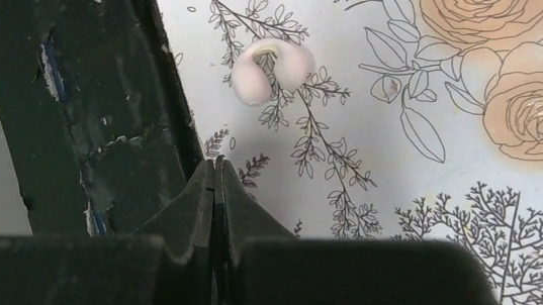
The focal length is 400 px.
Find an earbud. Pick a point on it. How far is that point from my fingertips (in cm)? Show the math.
Where the fingertips would meet: at (216, 168), depth: about 14.9 cm
Earbud: at (294, 63), depth: about 13.9 cm
Forward = object depth - fingertip depth = 13.9 - 14.9 = -1.0 cm
Right of the fingertips: about 2.8 cm
Down from the fingertips: about -3.8 cm
Straight-line distance = sqrt(forward^2 + right^2 + down^2) = sqrt((-1.0)^2 + 2.8^2 + (-3.8)^2) = 4.8 cm
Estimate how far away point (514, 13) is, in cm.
11.4
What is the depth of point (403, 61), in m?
0.13
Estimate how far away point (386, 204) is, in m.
0.14
